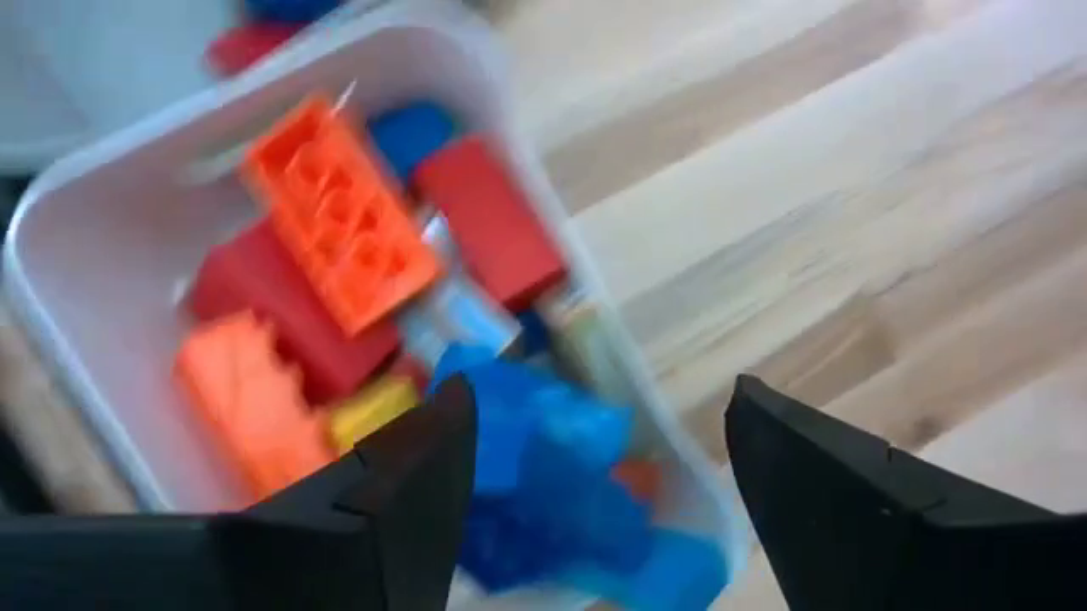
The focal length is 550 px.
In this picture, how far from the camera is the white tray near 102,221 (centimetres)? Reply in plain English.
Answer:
Relative to the camera, the white tray near 102,221 sits at a depth of 15.3 cm.
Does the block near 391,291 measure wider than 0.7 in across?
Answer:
Yes
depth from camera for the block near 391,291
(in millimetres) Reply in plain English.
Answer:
The block near 391,291 has a depth from the camera of 170 mm.
